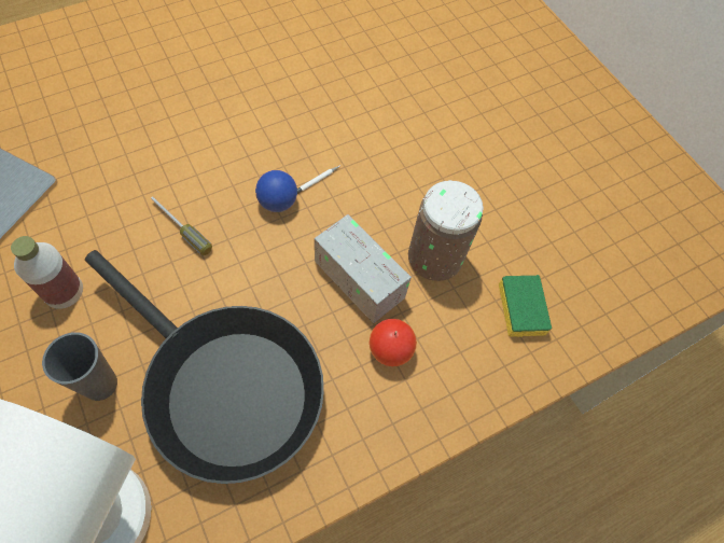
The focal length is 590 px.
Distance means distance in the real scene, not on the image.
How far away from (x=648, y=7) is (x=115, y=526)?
1.13 m

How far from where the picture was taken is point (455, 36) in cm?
117.8

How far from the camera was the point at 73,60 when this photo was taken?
1.09 meters

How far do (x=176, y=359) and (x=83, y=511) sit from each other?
49.1cm

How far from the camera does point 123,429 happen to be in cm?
79.2

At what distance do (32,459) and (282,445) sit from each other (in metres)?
0.48

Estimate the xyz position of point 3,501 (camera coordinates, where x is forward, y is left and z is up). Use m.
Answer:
(0.318, 0.196, -0.126)

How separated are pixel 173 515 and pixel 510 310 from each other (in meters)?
0.54

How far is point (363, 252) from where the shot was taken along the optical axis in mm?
858

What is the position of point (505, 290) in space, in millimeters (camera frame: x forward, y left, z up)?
(894, -214, -28)

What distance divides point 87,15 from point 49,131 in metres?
0.29

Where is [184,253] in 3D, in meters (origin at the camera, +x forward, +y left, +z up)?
(0.920, 0.277, 0.028)

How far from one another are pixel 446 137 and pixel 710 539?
137.0 cm

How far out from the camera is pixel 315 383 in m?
0.81

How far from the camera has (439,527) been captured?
5.260 feet

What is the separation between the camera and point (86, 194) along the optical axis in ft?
3.15

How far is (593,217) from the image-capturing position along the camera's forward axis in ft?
3.27

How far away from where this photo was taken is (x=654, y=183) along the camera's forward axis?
1.04 meters
